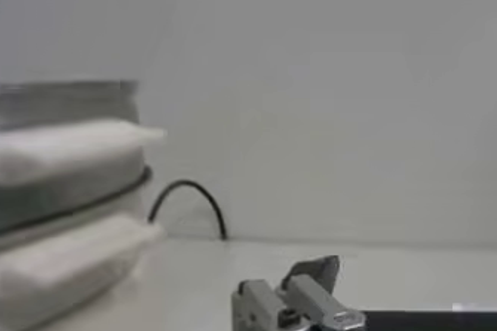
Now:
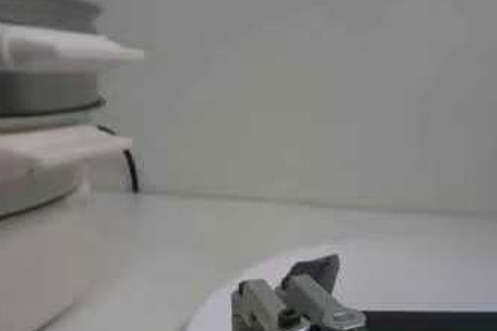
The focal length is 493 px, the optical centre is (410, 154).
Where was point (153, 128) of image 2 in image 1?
[234, 175]
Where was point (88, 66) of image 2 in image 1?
[89, 163]
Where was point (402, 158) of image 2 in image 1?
[489, 189]
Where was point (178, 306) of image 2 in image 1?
out of view
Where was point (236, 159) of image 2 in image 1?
[314, 202]
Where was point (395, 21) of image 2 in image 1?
[467, 38]
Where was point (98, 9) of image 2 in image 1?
[131, 85]
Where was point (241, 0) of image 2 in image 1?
[304, 37]
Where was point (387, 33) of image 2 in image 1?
[460, 53]
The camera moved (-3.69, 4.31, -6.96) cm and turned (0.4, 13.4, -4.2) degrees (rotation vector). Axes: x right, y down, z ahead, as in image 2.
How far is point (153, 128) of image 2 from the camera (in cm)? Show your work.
Match in image 1: (234, 175)
Lens distortion: small
With the camera's turn undone = (234, 175) rotated by (-0.4, -13.4, 4.2) degrees = (88, 162)
Disparity in x = 88 - 153 = -65 px
Pixels from centre = 88 - 410 = -322 px
Depth = (focal length * move right - pixels from centre * move ahead) / disparity = (493 * (-3.69) - (-322) * (-6.96)) / (-65) = (-1819.17 - 2241.12) / (-65) = -4060.29 / (-65) = 62.5 cm
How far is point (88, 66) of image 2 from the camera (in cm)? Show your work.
Match in image 1: (89, 163)
Lens distortion: small
With the camera's turn undone = (89, 163) rotated by (-0.4, -13.4, 4.2) degrees = (-109, 135)
Disparity in x = -109 - 88 = -197 px
Pixels from centre = -109 - 410 = -519 px
Depth = (focal length * move right - pixels from centre * move ahead) / disparity = (493 * (-3.69) - (-519) * (-6.96)) / (-197) = (-1819.17 - 3612.24) / (-197) = -5431.41 / (-197) = 27.6 cm
